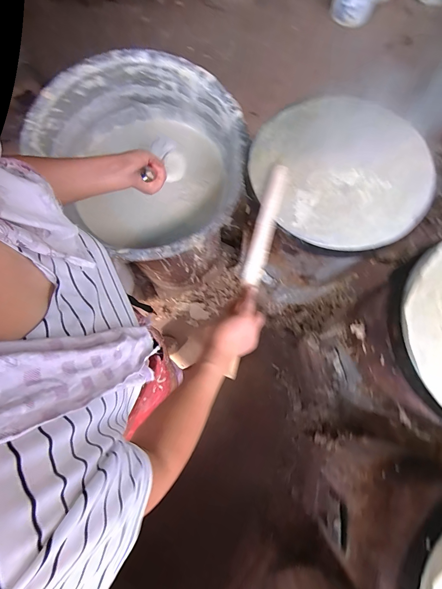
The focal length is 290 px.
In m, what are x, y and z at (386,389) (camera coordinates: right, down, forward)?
(0.362, 0.209, 0.640)

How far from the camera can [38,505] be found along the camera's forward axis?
16.1cm

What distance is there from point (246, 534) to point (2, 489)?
1.248m

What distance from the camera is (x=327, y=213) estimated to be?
58.4cm

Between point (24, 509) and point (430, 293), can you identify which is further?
point (430, 293)

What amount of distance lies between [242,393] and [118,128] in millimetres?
1156

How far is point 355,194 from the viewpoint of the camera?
58.6 centimetres

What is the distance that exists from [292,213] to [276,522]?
44.10 inches

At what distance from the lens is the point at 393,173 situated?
59.5cm

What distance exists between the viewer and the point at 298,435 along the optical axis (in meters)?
1.198

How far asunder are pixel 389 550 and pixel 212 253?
3.255 feet

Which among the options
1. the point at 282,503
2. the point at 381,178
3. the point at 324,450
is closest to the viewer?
the point at 381,178

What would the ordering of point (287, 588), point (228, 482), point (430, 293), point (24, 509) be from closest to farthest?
point (24, 509) → point (430, 293) → point (287, 588) → point (228, 482)

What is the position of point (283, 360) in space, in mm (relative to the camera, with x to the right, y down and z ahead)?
(279, 295, 1300)

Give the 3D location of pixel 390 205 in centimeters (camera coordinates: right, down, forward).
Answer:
(33.9, -17.9, 58.4)

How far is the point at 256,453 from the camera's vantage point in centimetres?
125.3

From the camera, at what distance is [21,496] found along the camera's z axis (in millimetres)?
156

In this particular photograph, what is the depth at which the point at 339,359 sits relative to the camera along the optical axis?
0.803m

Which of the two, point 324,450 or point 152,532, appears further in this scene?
point 152,532

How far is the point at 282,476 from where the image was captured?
1168mm

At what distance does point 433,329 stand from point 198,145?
77.4cm

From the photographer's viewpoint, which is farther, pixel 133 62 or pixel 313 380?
pixel 313 380

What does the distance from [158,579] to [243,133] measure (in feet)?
4.788
